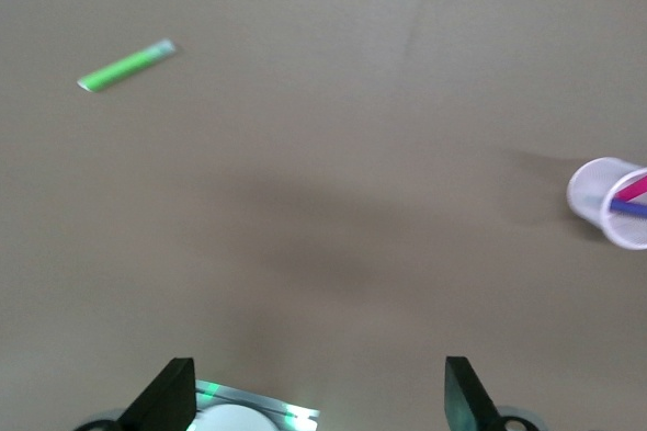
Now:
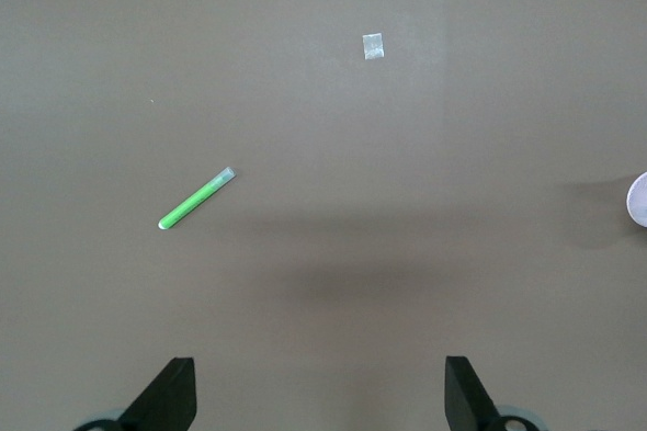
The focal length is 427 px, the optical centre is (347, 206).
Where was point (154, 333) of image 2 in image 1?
[56, 200]
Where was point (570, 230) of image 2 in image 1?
[504, 199]
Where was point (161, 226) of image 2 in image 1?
[83, 85]
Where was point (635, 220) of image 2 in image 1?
[571, 207]
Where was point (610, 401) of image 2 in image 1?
[496, 378]
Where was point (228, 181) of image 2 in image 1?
[166, 56]
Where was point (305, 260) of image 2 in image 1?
[229, 161]
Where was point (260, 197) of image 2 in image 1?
[196, 82]
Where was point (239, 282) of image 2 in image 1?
[156, 167]
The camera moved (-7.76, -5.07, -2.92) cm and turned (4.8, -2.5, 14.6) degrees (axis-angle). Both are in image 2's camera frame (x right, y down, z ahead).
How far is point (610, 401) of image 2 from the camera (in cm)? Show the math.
Match in image 1: (496, 378)
Lens distortion: small
Without the rotation = (496, 378) rotated by (-4.8, 2.5, -14.6) degrees = (568, 376)
Shift in x = 568 − 610 = -42 px
Pixels from centre = 568 − 347 = 221 px
Depth = (focal length × move right − pixels from centre × move ahead) / shift = (427 × (-7.76) − 221 × (-2.92)) / (-42) = (-3313.52 − (-645.32)) / (-42) = -2668.2 / (-42) = 63.5 cm
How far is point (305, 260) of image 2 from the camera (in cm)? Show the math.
Match in image 1: (229, 161)
Lens distortion: small
Without the rotation = (229, 161) rotated by (-4.8, 2.5, -14.6) degrees = (246, 225)
Shift in x = 246 − 305 = -59 px
Pixels from centre = 246 − 347 = -101 px
Depth = (focal length × move right − pixels from centre × move ahead) / shift = (427 × (-7.76) − (-101) × (-2.92)) / (-59) = (-3313.52 − 294.92) / (-59) = -3608.44 / (-59) = 61.2 cm
